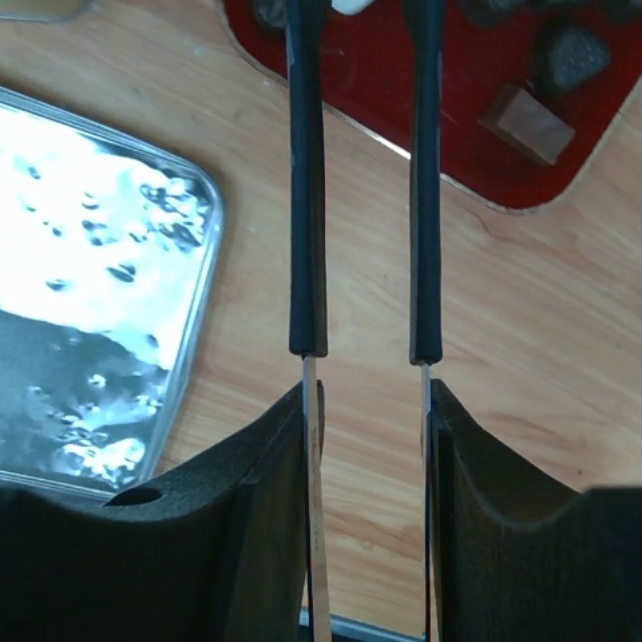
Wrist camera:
Q1. Toward which side of the frame must the red tray at (x=463, y=133) be moved to get to the shiny silver tray at (x=8, y=268)? Select left or right.
a: left b: right
A1. a

Q2. Moving the gripper 24 cm ahead, are its fingertips left short of the shiny silver tray at (x=8, y=268)?
a: Yes b: No
A2. b

Q3. In the image, to move the red tray at (x=463, y=133) to the shiny silver tray at (x=8, y=268), is the direction down or up?
a: down b: up
A3. a

Q4. Advancing 30 cm: do the gripper fingertips stop short of the red tray at (x=463, y=133)?
a: No b: Yes
A4. a

